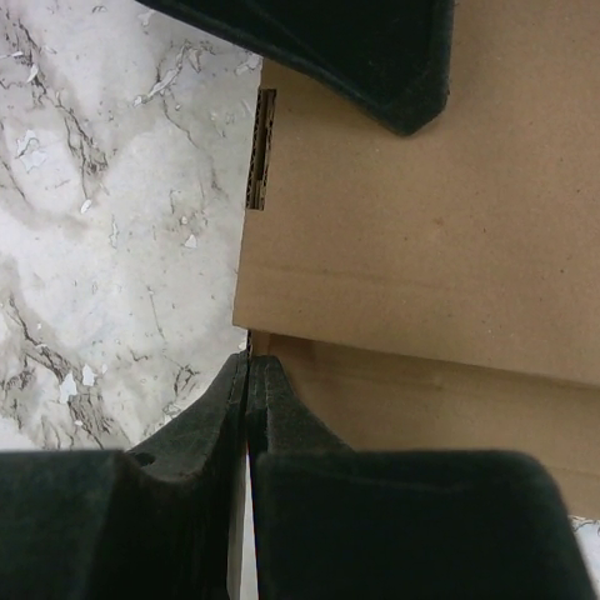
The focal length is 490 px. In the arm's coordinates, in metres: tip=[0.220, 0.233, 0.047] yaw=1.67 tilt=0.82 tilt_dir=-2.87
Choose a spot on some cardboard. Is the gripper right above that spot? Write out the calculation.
Cardboard: at (485, 255)
Where the gripper would land: (270, 345)
Offset right in the image: about 0.060 m
Offset up in the image: about 0.031 m
Image right, in the arm's axes = (cos(yaw), sin(yaw)) = (cos(1.67), sin(1.67)) = (-0.099, 0.995)
Image up, in the arm's axes = (-sin(yaw), cos(yaw)) = (-0.995, -0.099)
Move = offset right * image right + offset up * image up = 0.060 * (-0.099, 0.995) + 0.031 * (-0.995, -0.099) = (-0.037, 0.057) m
Target = tip + move = (0.220, 0.233) + (-0.037, 0.057) = (0.183, 0.290) m
Distance to move = sqrt((-0.037)^2 + 0.057^2) = 0.068 m
Lined up (within 0.02 m)? 0.068 >= 0.02, so no
